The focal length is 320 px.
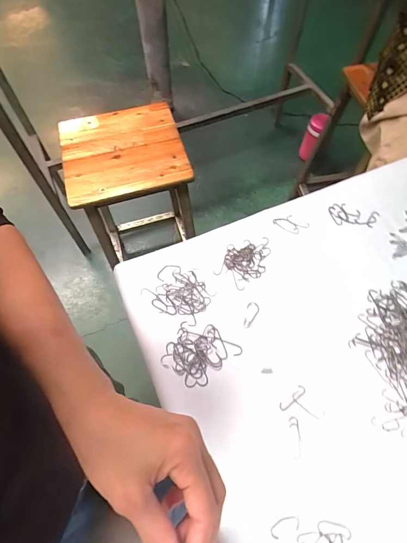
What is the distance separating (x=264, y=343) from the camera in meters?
0.416

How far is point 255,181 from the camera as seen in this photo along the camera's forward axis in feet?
5.279

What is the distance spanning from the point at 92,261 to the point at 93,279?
0.136 m

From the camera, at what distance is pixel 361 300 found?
0.447m

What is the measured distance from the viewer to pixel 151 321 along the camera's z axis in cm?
43.0

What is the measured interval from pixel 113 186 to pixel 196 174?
0.948m

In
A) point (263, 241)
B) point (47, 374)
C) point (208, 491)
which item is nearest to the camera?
point (208, 491)

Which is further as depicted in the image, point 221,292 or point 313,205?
point 313,205

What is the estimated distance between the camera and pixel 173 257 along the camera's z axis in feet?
1.547

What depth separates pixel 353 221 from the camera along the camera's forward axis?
1.672ft

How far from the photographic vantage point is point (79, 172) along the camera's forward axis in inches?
30.18

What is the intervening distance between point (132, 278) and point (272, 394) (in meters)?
0.244

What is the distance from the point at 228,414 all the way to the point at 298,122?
5.767 feet

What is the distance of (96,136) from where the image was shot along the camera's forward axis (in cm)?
81.9

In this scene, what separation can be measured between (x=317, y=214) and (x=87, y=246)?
3.424ft

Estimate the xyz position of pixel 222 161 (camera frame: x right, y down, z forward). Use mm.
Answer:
(94, -549, 1587)

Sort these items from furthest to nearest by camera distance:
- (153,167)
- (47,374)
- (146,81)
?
(146,81)
(153,167)
(47,374)

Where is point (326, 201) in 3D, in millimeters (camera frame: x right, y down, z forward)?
(202, -116, 522)

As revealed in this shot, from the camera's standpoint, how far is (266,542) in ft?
1.063

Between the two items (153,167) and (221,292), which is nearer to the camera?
(221,292)

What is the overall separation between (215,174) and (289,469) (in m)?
1.453

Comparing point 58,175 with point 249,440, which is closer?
point 249,440

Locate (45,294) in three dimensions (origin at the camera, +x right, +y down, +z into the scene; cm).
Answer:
(-13.2, 1.9, 26.4)
